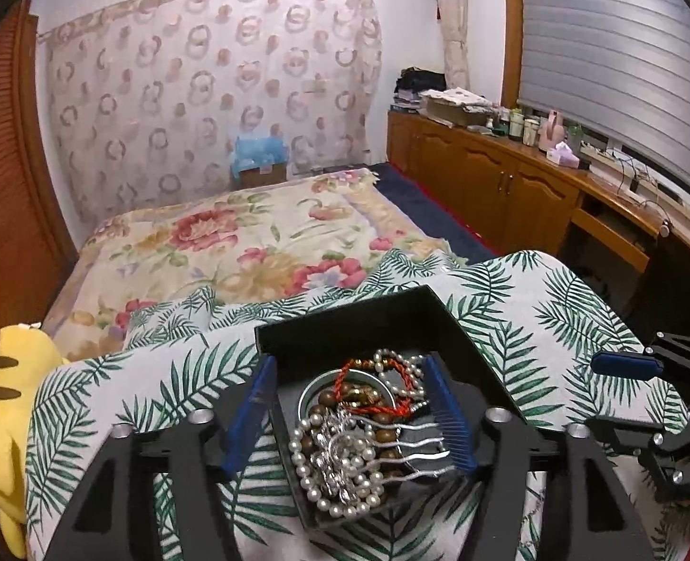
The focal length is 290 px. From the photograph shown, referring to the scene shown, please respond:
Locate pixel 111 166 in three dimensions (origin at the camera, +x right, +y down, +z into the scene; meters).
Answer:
(-1.527, -0.748, 1.340)

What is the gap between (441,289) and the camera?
0.285m

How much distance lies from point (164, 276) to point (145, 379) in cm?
66.9

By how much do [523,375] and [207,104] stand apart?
199.2 cm

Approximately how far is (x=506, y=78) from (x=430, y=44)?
28.18 inches

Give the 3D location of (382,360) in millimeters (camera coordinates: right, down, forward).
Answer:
(28, 61, 216)

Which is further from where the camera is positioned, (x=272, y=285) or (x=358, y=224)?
(x=358, y=224)

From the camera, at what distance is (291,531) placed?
4.93 inches

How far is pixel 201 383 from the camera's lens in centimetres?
20.5

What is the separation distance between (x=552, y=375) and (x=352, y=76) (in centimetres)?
207.5

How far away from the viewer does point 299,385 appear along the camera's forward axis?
0.203 m

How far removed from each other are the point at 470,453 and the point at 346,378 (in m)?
0.145

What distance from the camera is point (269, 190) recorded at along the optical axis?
3.931 ft

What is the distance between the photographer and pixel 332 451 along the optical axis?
0.464 feet

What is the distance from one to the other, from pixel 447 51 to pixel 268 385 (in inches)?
88.43

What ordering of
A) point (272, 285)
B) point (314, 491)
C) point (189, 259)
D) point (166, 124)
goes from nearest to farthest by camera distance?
1. point (314, 491)
2. point (272, 285)
3. point (189, 259)
4. point (166, 124)

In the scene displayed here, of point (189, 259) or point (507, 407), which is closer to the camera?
point (507, 407)

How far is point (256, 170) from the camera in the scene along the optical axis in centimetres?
165.1

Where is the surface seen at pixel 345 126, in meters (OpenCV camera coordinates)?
(0.003, -1.086, 1.862)

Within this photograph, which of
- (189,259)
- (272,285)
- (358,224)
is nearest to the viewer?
(272,285)

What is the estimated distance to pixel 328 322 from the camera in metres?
0.195

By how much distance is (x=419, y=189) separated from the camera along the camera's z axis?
3.886 feet
